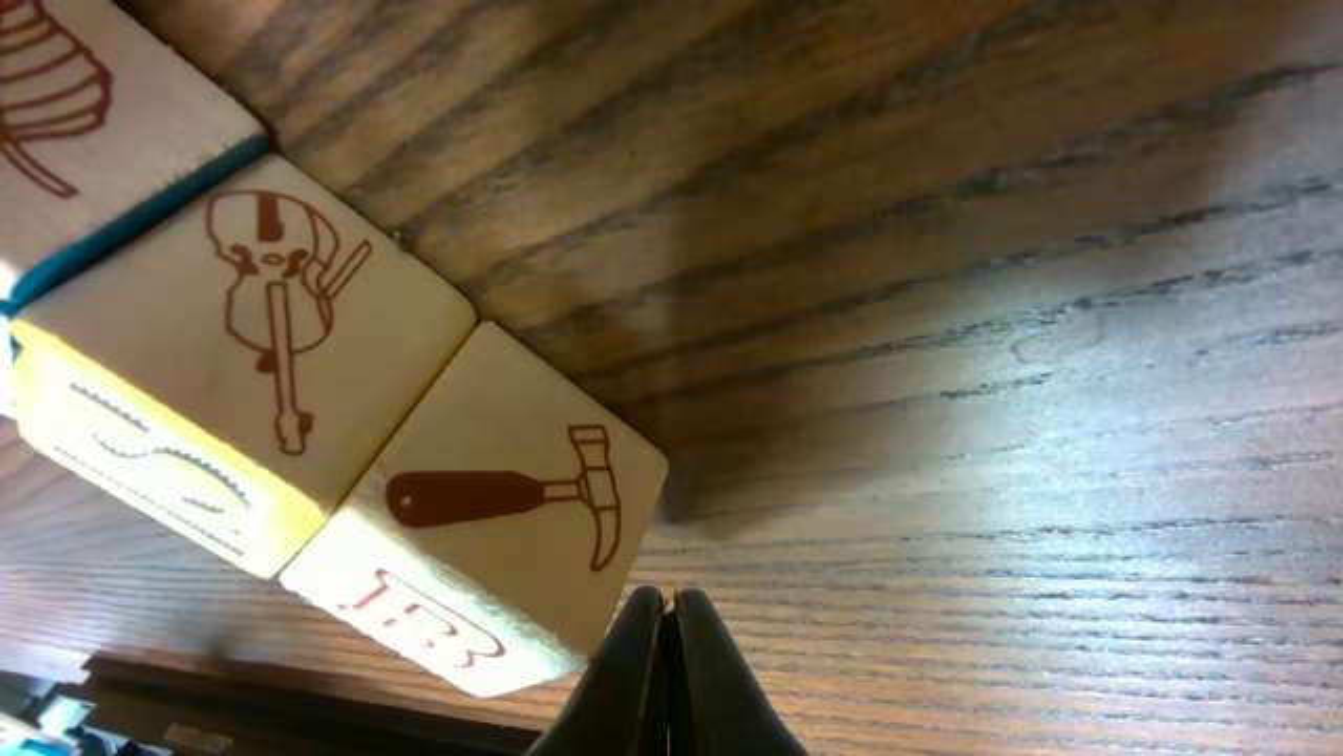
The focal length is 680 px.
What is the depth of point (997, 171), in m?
0.054
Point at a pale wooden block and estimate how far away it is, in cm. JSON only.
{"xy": [469, 559], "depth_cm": 7.2}
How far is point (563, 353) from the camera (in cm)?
8.4
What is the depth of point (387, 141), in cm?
7.0
